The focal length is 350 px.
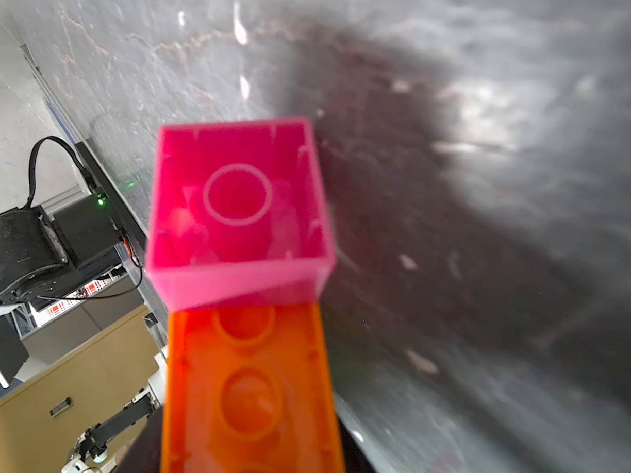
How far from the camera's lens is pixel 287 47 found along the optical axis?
0.068 metres

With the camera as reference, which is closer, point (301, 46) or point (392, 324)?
point (301, 46)

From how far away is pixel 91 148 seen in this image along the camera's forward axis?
355 millimetres

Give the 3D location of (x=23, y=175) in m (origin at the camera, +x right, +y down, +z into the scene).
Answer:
(-0.540, -0.104, 0.551)

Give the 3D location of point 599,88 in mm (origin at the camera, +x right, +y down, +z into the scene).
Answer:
(28, -14, 42)

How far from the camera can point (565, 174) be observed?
1.89 inches

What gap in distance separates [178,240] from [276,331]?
0.090 feet

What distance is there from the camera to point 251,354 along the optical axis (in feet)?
0.238

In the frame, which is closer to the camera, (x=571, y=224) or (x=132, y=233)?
(x=571, y=224)

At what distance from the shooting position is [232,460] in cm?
6.5

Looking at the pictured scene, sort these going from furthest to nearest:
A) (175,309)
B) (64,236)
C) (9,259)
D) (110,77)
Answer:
(64,236)
(9,259)
(110,77)
(175,309)

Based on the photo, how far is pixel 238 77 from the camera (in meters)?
0.085

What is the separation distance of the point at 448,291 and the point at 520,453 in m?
0.036

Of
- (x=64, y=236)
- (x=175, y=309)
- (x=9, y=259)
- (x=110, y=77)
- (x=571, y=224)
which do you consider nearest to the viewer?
(x=571, y=224)

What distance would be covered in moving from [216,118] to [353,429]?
0.408 ft

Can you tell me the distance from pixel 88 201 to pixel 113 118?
0.177 m

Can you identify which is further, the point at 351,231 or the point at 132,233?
the point at 132,233

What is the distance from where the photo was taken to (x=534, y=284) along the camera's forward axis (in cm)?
5.9

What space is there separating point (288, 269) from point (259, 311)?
18 mm

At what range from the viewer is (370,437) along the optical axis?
0.139 meters

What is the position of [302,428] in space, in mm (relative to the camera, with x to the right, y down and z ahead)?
(-3, 35, 70)

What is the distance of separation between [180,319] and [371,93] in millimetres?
56

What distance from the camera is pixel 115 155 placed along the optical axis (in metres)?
0.263
